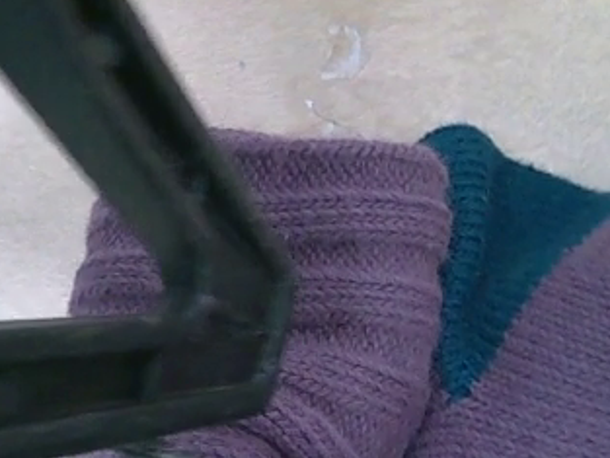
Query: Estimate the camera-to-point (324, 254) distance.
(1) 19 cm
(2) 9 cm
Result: (2) 9 cm
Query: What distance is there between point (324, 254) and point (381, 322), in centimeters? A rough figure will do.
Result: 1 cm
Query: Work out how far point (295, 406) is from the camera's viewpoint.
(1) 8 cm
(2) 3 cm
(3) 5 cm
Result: (1) 8 cm
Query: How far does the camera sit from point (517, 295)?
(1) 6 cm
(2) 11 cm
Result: (2) 11 cm
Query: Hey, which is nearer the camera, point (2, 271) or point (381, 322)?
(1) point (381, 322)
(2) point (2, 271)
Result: (1) point (381, 322)
